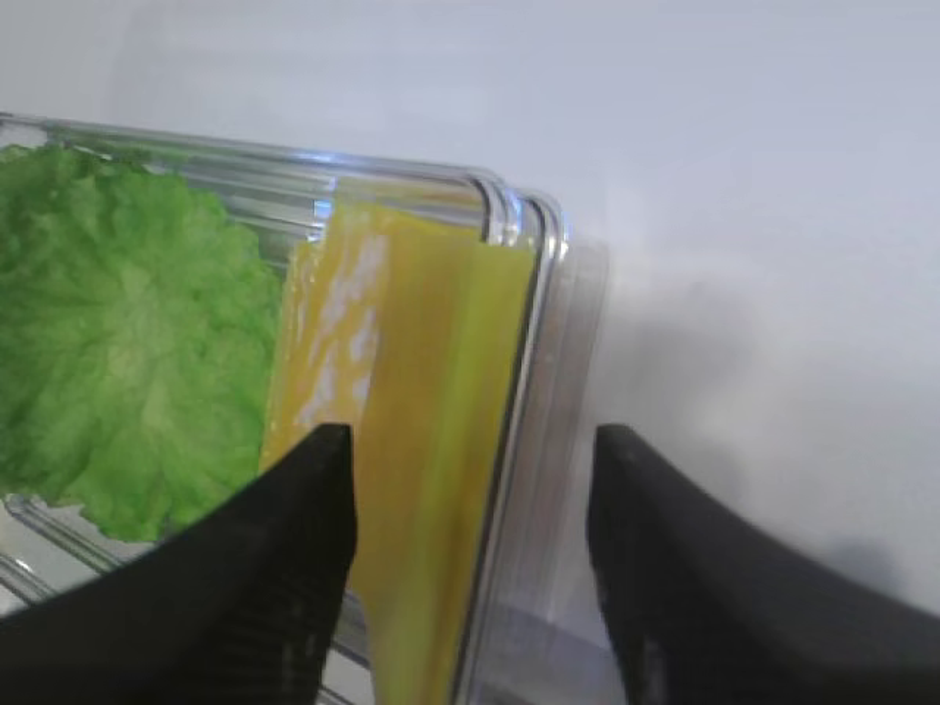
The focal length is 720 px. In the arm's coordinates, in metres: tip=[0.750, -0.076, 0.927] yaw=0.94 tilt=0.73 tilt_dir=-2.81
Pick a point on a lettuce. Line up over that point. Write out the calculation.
Lettuce: at (141, 300)
Spot straight below the gripper: (656, 462)
Gap right in the image ≈ -0.156 m
Gap up in the image ≈ 0.044 m
Image right, in the arm's axes = (cos(yaw), sin(yaw)) = (cos(0.94), sin(0.94)) = (0.590, 0.808)
Image up, in the arm's axes = (-sin(yaw), cos(yaw)) = (-0.808, 0.590)
Move = gap right × image right + gap up × image up = -0.156 × (0.590, 0.808) + 0.044 × (-0.808, 0.590) = (-0.128, -0.100) m
Goal = tip + move = (0.750, -0.076) + (-0.128, -0.100) = (0.622, -0.176) m
Distance to move = √((-0.128)² + (-0.100)²) = 0.162 m
Already lined up (within 0.02 m)? 0.162 ≥ 0.02, so no
